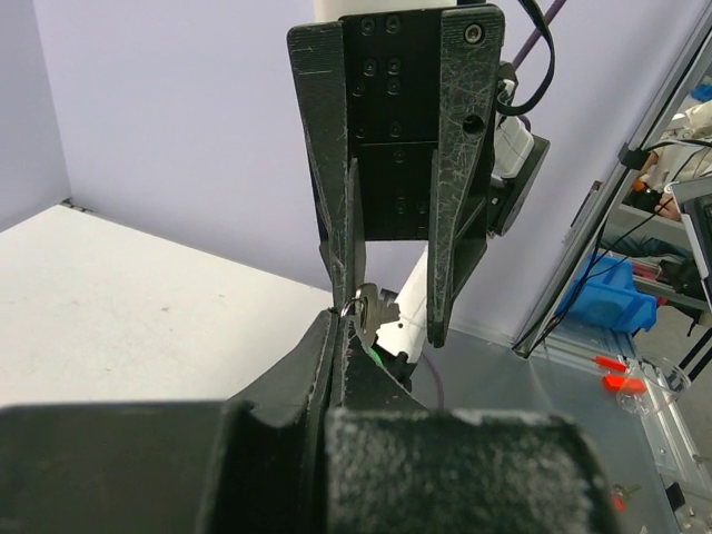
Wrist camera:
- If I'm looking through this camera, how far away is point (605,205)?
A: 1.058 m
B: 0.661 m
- B: 0.661 m
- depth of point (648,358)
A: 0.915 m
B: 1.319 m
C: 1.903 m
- A: 0.915 m
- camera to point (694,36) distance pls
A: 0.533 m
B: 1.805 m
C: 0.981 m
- A: 0.533 m
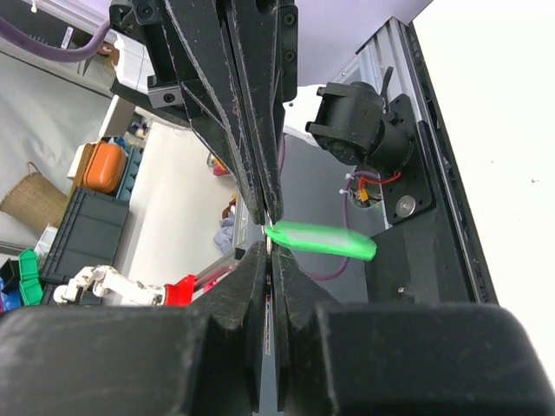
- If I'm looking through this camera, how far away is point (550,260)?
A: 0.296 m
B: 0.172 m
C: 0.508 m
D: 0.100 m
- A: 0.296 m
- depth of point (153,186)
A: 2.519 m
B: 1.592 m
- A: 2.519 m
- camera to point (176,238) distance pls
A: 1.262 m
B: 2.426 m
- B: 2.426 m
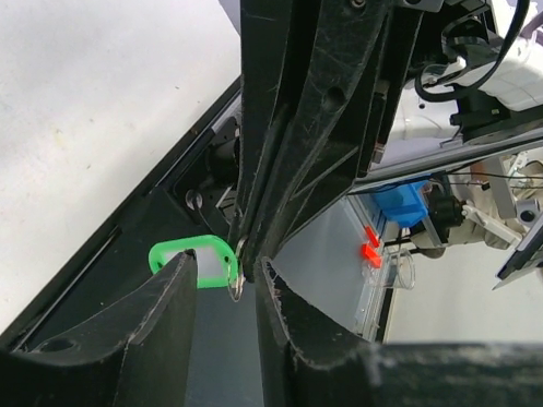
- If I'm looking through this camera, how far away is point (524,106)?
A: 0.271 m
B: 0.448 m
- B: 0.448 m
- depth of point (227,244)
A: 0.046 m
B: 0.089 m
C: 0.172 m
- C: 0.172 m
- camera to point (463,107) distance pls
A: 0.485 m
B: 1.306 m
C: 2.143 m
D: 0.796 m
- A: 0.485 m
